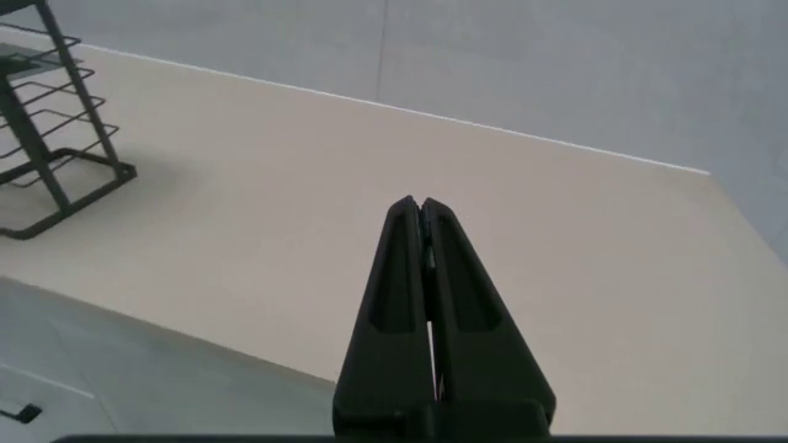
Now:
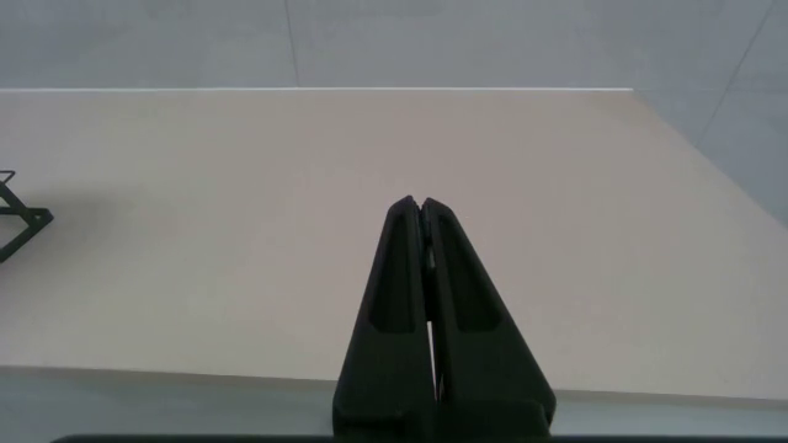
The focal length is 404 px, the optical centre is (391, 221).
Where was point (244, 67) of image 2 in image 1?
[330, 73]
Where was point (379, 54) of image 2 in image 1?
[460, 87]
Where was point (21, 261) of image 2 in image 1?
[102, 208]
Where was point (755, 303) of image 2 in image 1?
out of view
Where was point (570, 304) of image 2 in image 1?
[607, 377]
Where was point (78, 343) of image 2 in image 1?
[134, 295]
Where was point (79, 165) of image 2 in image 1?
[167, 132]
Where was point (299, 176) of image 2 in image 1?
[362, 187]
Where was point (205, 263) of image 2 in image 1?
[260, 249]
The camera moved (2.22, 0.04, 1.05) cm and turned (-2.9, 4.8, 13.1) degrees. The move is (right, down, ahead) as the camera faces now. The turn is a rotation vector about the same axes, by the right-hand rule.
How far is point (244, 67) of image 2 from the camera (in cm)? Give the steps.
Same point in image 1: (330, 73)
Lens distortion: small
Corrected for the turn = (330, 73) rotated by (2.9, -4.8, -13.1) degrees = (258, 69)
Parallax in x = 258 - 244 = 14 px
Pixels from centre = 258 - 391 = -133 px
Depth = (focal length * move right - pixels from centre * move ahead) / parallax = (404 * 2.22 - (-133) * 1.05) / 14 = (896.88 - (-139.65)) / 14 = 1036.53 / 14 = 74.0 cm
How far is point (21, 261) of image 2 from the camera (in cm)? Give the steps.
Same point in image 1: (102, 208)
Lens distortion: small
Corrected for the turn = (102, 208) rotated by (2.9, -4.8, -13.1) degrees = (51, 260)
Parallax in x = 51 - 21 = 30 px
Pixels from centre = 51 - 391 = -340 px
Depth = (focal length * move right - pixels from centre * move ahead) / parallax = (404 * 2.22 - (-340) * 1.05) / 30 = (896.88 - (-357)) / 30 = 1253.88 / 30 = 41.8 cm
